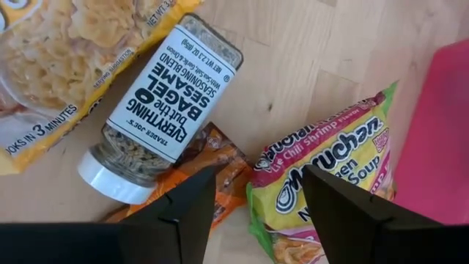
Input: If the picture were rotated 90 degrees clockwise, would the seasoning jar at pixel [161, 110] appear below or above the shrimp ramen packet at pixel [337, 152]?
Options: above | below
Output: above
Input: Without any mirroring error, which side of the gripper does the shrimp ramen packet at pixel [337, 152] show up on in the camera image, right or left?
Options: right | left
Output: right
